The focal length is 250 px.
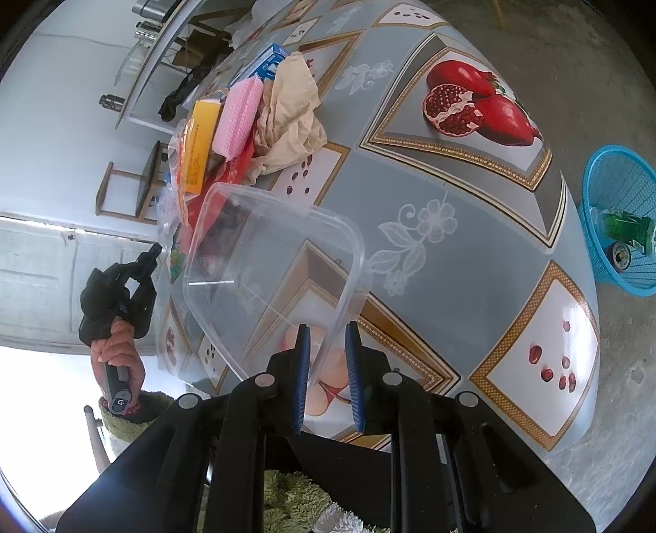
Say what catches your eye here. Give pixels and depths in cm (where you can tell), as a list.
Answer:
- clear plastic container [263,267]
- table [472,197]: 10.6 cm

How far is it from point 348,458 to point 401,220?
0.549ft

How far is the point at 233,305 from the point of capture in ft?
0.751

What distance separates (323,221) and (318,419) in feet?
0.446

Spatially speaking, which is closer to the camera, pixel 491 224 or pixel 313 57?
pixel 491 224

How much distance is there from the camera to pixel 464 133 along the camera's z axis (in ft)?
0.354

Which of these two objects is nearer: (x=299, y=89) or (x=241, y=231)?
(x=299, y=89)

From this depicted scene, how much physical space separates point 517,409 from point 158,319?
0.506 metres

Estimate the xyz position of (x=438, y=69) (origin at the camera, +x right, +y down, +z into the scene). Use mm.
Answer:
(76, -137, 117)

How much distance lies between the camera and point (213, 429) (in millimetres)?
63

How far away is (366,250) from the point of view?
0.145m

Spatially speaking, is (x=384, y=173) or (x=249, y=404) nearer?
(x=249, y=404)

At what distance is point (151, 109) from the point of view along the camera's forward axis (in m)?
1.299

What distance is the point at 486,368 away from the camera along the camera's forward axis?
0.302ft

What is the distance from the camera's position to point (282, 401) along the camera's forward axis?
72mm

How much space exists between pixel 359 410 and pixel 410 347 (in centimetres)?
5.8

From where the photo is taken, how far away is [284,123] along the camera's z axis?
0.190 m

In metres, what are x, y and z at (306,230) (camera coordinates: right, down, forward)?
(-0.014, -0.030, 0.180)
